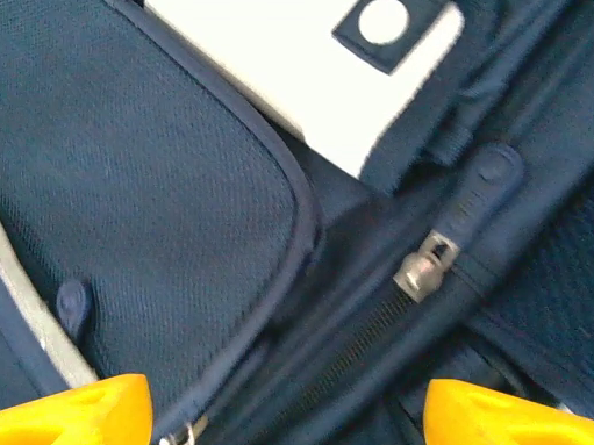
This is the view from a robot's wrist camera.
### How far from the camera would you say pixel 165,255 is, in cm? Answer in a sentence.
Measured from the camera, pixel 165,255 is 14.8 cm away.

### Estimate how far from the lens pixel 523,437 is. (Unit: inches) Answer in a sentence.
In camera coordinates, pixel 523,437 has a depth of 2.8 in.

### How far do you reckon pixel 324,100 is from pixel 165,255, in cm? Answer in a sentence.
The estimated distance from pixel 165,255 to pixel 324,100 is 7.1 cm.

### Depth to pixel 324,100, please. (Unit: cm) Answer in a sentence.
The distance between the lens and pixel 324,100 is 13.8 cm.

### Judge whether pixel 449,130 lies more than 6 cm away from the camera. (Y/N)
Y

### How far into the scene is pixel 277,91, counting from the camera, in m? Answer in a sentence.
Pixel 277,91 has a depth from the camera of 0.145 m.

